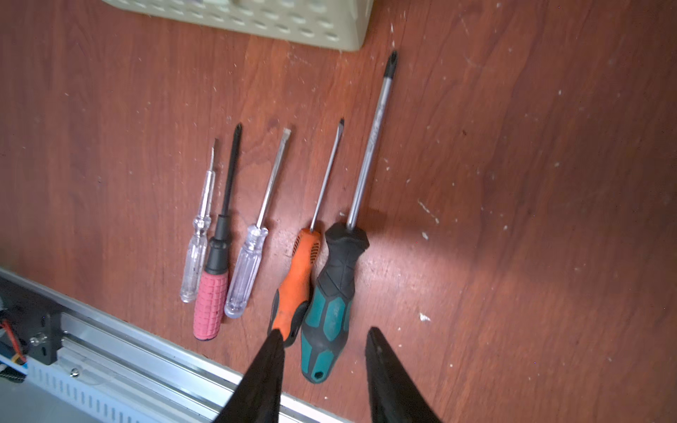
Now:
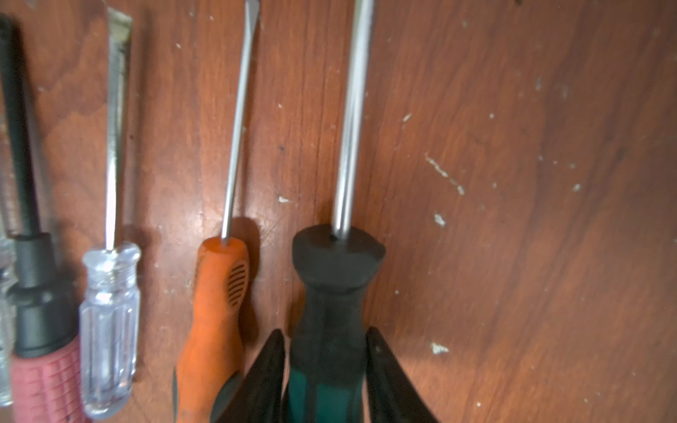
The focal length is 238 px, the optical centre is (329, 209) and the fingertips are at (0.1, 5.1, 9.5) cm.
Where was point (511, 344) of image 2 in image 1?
[471, 323]
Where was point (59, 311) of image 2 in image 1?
[225, 255]
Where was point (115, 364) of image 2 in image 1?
[246, 288]
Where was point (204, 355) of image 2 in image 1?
[294, 285]
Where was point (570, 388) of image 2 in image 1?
[516, 366]
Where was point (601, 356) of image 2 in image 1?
[536, 344]
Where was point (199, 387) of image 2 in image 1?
[290, 300]
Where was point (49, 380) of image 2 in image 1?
[216, 288]
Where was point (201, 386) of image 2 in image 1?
[291, 300]
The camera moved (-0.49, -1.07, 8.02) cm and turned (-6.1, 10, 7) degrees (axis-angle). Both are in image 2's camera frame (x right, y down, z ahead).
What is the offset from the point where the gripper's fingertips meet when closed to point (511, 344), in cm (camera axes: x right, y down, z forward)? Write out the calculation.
In image 1: (471, 323)
Lens distortion: small
With the camera's turn undone = (471, 323) rotated by (6.1, -10, -7) degrees = (425, 272)
Shift in x = 425 - 511 = -86 px
Pixels from centre = 425 - 329 = 96 px
Depth = (focal length * move right - pixels from centre * move ahead) / shift = (238 * (-0.49) - 96 * 8.02) / (-86) = (-116.62 - 769.92) / (-86) = -886.54 / (-86) = 10.3 cm
Right of the camera ~ 7.9 cm
Down from the camera ~ 5.5 cm
From the fingertips = (right, down, depth) - fingertips = (7.9, 5.5, 10.3) - (0.1, 5.1, 9.5) = (7.8, 0.4, 0.8) cm
Between the fingers? no
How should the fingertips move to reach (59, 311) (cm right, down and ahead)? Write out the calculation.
In image 1: (225, 255)
Lens distortion: small
With the camera's turn undone = (225, 255) rotated by (6.1, -10, -7) degrees = (179, 248)
Shift in x = 179 - 59 = 120 px
Pixels from centre = 179 - 329 = -150 px
Depth = (focal length * move right - pixels from centre * move ahead) / shift = (238 * (-0.49) - (-150) * 8.02) / 120 = (-116.62 - (-1203)) / 120 = 1086.38 / 120 = 9.1 cm
Right of the camera ~ -10.4 cm
Down from the camera ~ 3.7 cm
From the fingertips = (right, down, depth) - fingertips = (-10.4, 3.7, 9.1) - (0.1, 5.1, 9.5) = (-10.5, -1.4, -0.4) cm
Between the fingers? no
